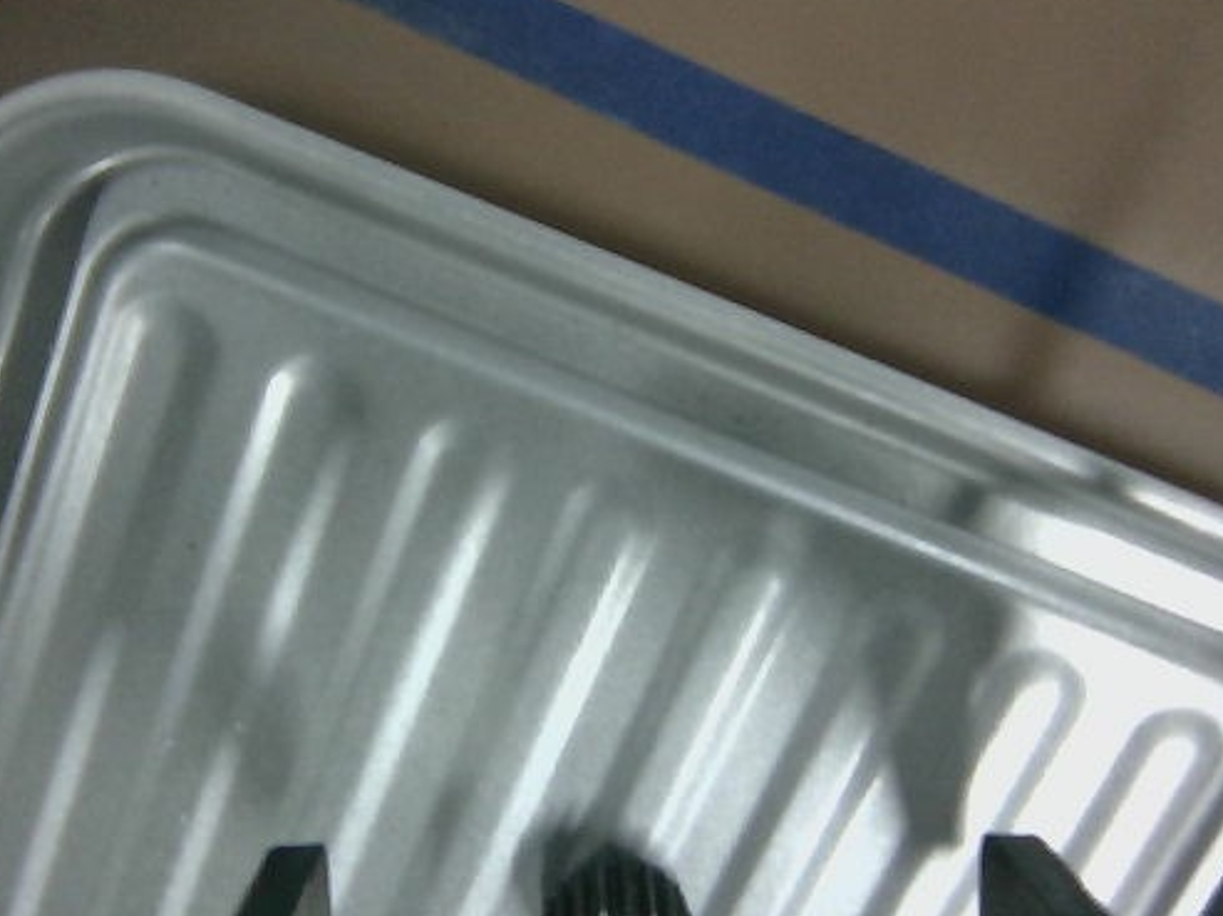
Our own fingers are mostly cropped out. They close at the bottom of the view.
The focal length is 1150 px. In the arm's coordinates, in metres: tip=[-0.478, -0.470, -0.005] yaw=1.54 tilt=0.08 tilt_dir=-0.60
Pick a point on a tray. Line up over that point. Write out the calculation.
Tray: pixel (40, 184)
Going straight down, the gripper lands at: (648, 875)
Error right in the image: about -0.073 m
Error up in the image: about 0.095 m
Image right, in the arm's axes = (cos(yaw), sin(yaw)) = (cos(1.54), sin(1.54)) = (0.031, 1.000)
Image up, in the arm's axes = (-sin(yaw), cos(yaw)) = (-1.000, 0.031)
Move = error right * image right + error up * image up = -0.073 * (0.031, 1.000) + 0.095 * (-1.000, 0.031) = (-0.097, -0.070) m
New position = tip + move = (-0.478, -0.470) + (-0.097, -0.070) = (-0.575, -0.540) m
Length of the move = sqrt((-0.097)^2 + (-0.070)^2) = 0.120 m
Lined up already (within 0.02 m)? 0.120 >= 0.02, so no
